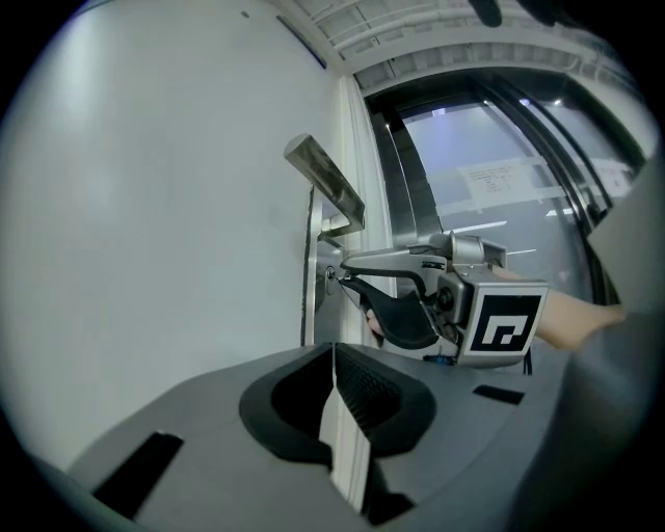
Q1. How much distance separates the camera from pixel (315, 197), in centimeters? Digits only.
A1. 19.9

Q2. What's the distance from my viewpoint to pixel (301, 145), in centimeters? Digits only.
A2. 8.8

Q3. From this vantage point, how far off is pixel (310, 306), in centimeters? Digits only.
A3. 16.8

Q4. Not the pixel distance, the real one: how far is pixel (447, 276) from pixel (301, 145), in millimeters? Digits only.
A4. 135

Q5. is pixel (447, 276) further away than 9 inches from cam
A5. No.

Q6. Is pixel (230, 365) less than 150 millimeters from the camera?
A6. Yes.

